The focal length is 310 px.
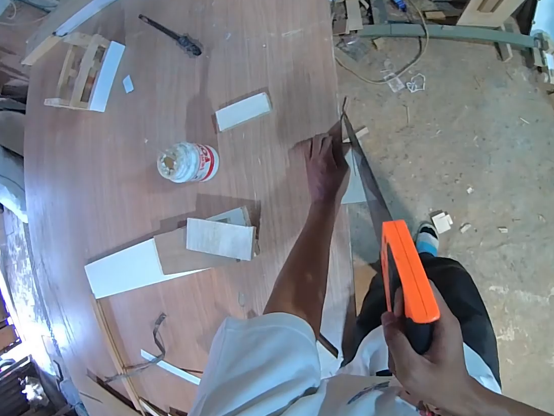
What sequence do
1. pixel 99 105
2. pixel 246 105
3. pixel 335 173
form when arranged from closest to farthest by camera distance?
pixel 335 173 → pixel 246 105 → pixel 99 105

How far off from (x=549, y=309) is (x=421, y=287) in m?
1.591

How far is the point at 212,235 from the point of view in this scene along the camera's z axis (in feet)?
2.067

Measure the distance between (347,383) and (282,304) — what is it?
121 mm

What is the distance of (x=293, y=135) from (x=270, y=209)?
15.9 cm

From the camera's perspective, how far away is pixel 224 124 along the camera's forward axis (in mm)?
644

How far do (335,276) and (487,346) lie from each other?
0.356 m

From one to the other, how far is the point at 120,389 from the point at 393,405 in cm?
100.6

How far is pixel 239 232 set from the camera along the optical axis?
613 mm

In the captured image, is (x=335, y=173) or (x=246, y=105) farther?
(x=246, y=105)

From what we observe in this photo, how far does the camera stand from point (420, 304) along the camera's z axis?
0.214 m

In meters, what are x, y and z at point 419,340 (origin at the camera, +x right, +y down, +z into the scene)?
(0.118, 0.111, 0.226)

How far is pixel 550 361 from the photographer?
109.2 centimetres

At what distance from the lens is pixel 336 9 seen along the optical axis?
4.136 ft

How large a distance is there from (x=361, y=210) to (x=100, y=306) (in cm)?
108.2

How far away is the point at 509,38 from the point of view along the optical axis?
968 mm

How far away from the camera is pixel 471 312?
0.575 meters

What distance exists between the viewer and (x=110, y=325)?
84.4 cm

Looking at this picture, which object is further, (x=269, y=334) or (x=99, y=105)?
(x=99, y=105)

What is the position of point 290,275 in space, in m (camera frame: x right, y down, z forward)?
(0.015, 0.082, 0.375)

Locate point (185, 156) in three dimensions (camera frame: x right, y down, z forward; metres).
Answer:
(-0.171, -0.097, 0.560)

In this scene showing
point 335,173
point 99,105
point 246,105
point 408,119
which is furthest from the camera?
point 408,119

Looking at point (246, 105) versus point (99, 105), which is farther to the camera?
point (99, 105)
